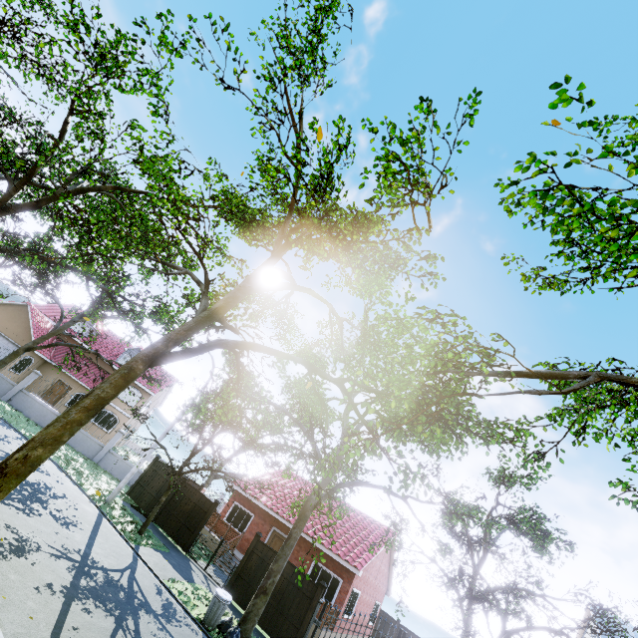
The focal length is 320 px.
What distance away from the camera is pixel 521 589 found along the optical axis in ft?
71.0

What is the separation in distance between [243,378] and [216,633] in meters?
8.47

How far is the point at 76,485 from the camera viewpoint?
15.5 metres

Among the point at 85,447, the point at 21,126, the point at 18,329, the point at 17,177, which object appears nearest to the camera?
the point at 17,177

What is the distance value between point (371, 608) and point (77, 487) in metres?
20.3

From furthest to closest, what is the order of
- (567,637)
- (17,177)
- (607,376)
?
1. (17,177)
2. (567,637)
3. (607,376)

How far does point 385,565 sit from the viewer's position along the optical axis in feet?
75.1

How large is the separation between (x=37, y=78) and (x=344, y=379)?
1204 cm

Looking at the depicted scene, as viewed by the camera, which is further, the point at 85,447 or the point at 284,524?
the point at 85,447

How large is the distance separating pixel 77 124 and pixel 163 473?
60.3 feet

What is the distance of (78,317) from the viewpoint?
23.3 metres

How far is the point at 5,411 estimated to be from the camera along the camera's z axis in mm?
19219

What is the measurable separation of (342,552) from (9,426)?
1989 cm

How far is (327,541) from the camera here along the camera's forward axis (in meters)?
19.0

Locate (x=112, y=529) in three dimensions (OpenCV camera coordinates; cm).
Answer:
(-858, 874, 1323)

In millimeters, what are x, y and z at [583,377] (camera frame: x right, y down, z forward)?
(4910, 1082, 5918)

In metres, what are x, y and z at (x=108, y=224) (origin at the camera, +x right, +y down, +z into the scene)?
(-7.41, -3.31, 11.22)

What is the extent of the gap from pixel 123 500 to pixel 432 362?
2042 cm

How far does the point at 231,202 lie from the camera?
1277 centimetres

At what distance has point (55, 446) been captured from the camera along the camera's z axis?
6578mm

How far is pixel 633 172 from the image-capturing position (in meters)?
3.85

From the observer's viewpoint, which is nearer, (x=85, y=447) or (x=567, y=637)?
(x=567, y=637)

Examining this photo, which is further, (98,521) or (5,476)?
(98,521)
